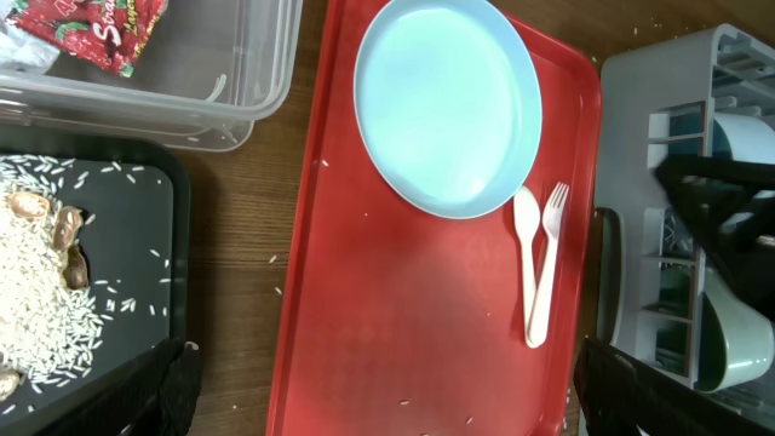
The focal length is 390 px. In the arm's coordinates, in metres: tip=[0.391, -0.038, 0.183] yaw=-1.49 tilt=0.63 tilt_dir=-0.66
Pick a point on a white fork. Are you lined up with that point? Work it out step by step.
White fork: at (555, 205)
Going straight down, the gripper lands at: (261, 265)
Offset right in the image ≈ 0.278 m
Offset up in the image ≈ 0.047 m
Image right, in the arm's axes = (cos(yaw), sin(yaw)) = (cos(-1.49), sin(-1.49)) = (0.081, -0.997)
Image up, in the arm's axes = (-sin(yaw), cos(yaw)) = (0.997, 0.081)
Move = offset right × image right + offset up × image up = 0.278 × (0.081, -0.997) + 0.047 × (0.997, 0.081) = (0.069, -0.273) m
New position = tip + move = (0.391, -0.038) + (0.069, -0.273) = (0.460, -0.311) m
Length of the move = √(0.069² + (-0.273)²) = 0.282 m
Lined up (within 0.02 m)? 0.282 ≥ 0.02, so no
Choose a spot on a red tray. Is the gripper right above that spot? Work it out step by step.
Red tray: at (402, 331)
Going straight down, the gripper lands at: (261, 265)
Offset right in the image ≈ 0.111 m
Offset up in the image ≈ -0.059 m
Image right, in the arm's axes = (cos(yaw), sin(yaw)) = (cos(-1.49), sin(-1.49)) = (0.081, -0.997)
Image up, in the arm's axes = (-sin(yaw), cos(yaw)) = (0.997, 0.081)
Move = offset right × image right + offset up × image up = 0.111 × (0.081, -0.997) + (-0.059) × (0.997, 0.081) = (-0.050, -0.115) m
New position = tip + move = (0.391, -0.038) + (-0.050, -0.115) = (0.341, -0.153) m
Length of the move = √((-0.050)² + (-0.115)²) = 0.125 m
Lined up (within 0.02 m)? 0.125 ≥ 0.02, so no
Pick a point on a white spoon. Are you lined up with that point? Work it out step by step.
White spoon: at (526, 205)
Going straight down, the gripper lands at: (261, 265)
Offset right in the image ≈ 0.237 m
Offset up in the image ≈ 0.046 m
Image right, in the arm's axes = (cos(yaw), sin(yaw)) = (cos(-1.49), sin(-1.49)) = (0.081, -0.997)
Image up, in the arm's axes = (-sin(yaw), cos(yaw)) = (0.997, 0.081)
Move = offset right × image right + offset up × image up = 0.237 × (0.081, -0.997) + 0.046 × (0.997, 0.081) = (0.065, -0.233) m
New position = tip + move = (0.391, -0.038) + (0.065, -0.233) = (0.456, -0.271) m
Length of the move = √(0.065² + (-0.233)²) = 0.242 m
Lined up (within 0.02 m)? 0.242 ≥ 0.02, so no
